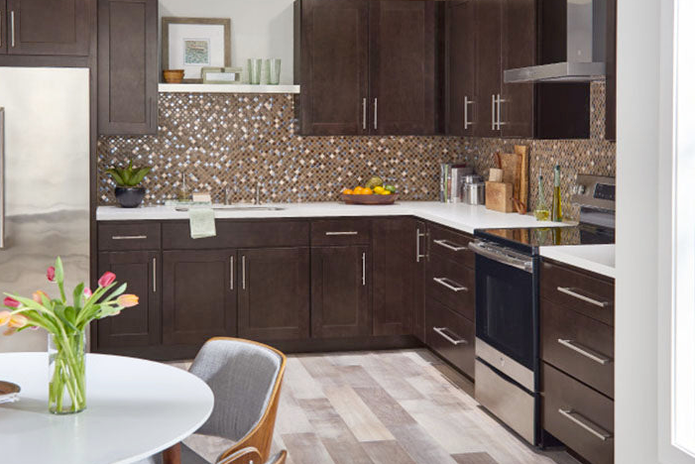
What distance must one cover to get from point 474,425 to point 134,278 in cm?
220

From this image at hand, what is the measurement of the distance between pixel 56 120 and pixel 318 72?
1655 mm

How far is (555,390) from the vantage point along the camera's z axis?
377cm

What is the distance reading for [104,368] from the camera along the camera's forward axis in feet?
8.55

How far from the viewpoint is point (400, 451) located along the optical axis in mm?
3912

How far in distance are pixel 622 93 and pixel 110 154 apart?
406 cm

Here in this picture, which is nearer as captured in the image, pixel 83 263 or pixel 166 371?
pixel 166 371

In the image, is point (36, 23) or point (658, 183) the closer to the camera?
point (658, 183)

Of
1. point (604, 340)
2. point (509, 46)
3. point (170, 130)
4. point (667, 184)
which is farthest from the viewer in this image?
point (170, 130)

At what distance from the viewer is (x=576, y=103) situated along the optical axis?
4.84 meters

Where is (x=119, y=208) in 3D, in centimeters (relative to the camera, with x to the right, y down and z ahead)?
(-142, -14, 566)

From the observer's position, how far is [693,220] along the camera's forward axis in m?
2.20

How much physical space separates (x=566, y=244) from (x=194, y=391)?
205 cm

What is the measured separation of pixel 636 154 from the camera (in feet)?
7.95

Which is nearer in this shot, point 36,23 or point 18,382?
point 18,382

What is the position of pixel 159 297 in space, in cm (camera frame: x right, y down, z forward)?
(-111, 39, 538)

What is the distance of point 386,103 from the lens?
19.4 feet

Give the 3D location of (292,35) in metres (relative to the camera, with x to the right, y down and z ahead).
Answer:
(-0.36, -1.32, 6.11)

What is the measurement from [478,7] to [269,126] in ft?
5.23

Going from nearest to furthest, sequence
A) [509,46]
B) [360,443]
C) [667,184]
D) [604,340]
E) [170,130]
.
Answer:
[667,184], [604,340], [360,443], [509,46], [170,130]

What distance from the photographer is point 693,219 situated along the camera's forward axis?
86.7 inches

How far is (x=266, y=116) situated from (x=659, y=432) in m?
4.21

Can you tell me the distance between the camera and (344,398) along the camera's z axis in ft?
15.5
